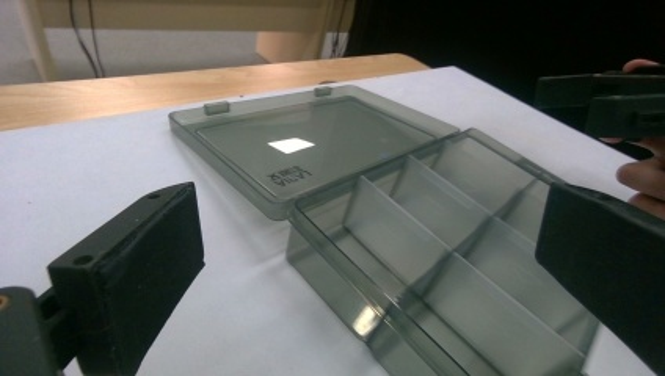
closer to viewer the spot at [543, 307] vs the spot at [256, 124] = The spot at [543, 307]
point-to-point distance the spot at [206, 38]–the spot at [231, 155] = 229 centimeters
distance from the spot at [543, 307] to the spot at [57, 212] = 27 centimeters
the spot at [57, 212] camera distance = 18 centimeters
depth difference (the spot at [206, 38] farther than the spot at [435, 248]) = 202 centimeters
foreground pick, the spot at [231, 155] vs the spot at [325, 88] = The spot at [231, 155]
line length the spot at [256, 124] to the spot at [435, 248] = 18 centimeters
